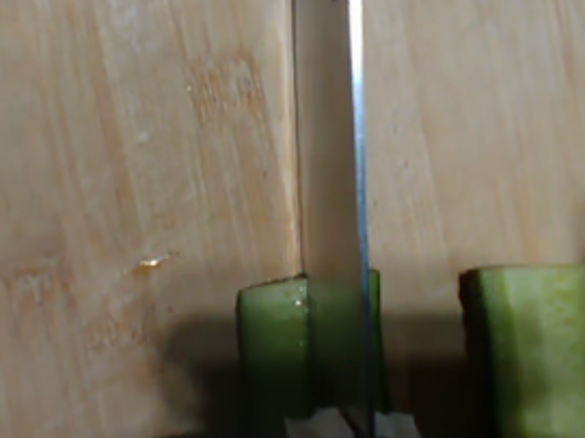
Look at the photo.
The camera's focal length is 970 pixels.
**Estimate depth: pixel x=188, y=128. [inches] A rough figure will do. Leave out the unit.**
10

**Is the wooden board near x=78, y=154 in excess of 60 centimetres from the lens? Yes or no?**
no

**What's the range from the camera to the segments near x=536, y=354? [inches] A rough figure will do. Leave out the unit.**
10

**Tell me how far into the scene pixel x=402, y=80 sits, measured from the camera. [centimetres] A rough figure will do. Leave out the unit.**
27

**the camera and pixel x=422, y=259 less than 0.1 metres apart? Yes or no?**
no

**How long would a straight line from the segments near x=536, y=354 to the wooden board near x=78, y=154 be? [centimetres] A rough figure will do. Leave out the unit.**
13

